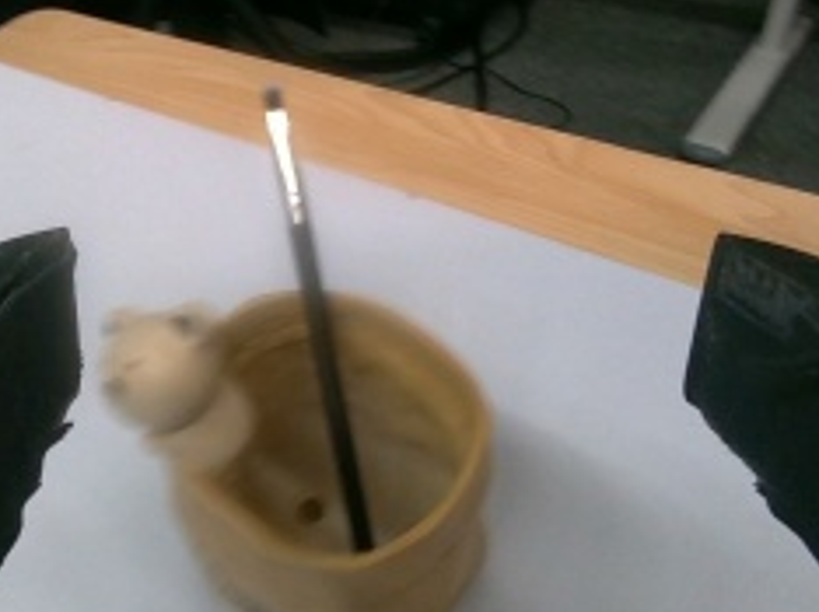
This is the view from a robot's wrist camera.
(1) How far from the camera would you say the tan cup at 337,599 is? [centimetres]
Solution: approx. 15.3 centimetres
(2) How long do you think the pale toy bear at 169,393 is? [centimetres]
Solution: approx. 3.7 centimetres
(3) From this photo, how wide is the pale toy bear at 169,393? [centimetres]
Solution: approx. 2.2 centimetres
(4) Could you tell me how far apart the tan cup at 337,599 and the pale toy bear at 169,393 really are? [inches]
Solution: approx. 2.1 inches
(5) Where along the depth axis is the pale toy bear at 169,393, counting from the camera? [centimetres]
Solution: approx. 15.6 centimetres
